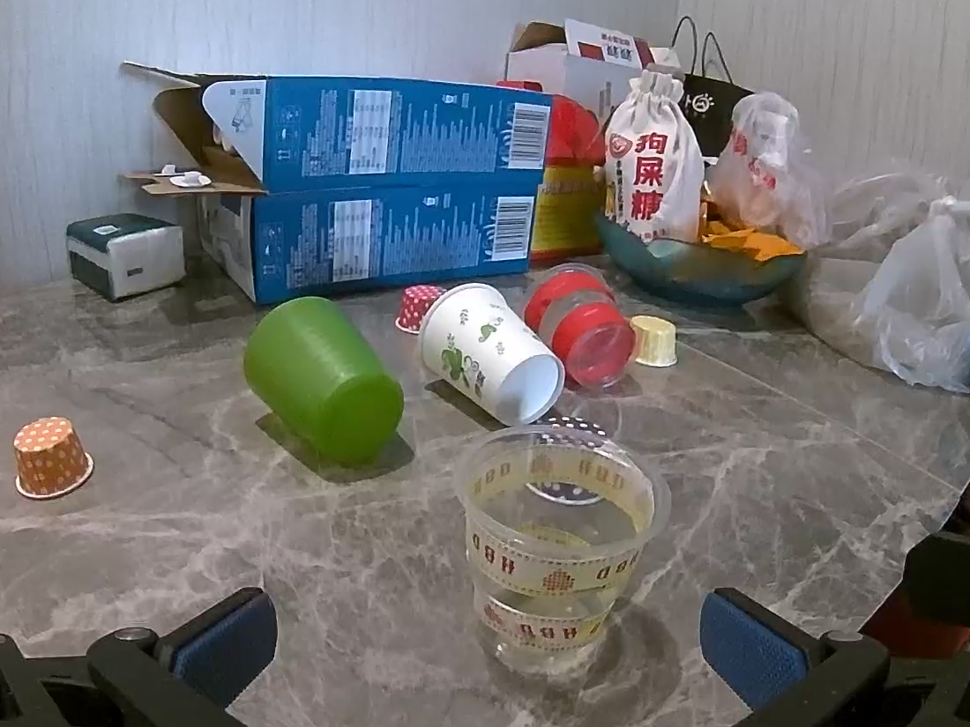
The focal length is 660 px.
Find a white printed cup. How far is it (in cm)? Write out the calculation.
Location: (474, 341)
Opposite edges: (455, 388), (526, 325)
Apparent span = sqrt((526 - 455)**2 + (388 - 325)**2) = 95 px
Actual span ~ 5.7 cm
Depth = focal length * actual span / apparent span = 660 * 5.7 / 95 = 39.6 cm
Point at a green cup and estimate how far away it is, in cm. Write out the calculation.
Location: (308, 361)
Opposite edges: (283, 421), (366, 342)
Apparent span = sqrt((366 - 283)**2 + (421 - 342)**2) = 115 px
Actual span ~ 6.1 cm
Depth = focal length * actual span / apparent span = 660 * 6.1 / 115 = 35.0 cm
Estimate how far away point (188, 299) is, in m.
0.561
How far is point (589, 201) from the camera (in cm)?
72.8
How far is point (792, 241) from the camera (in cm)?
61.6
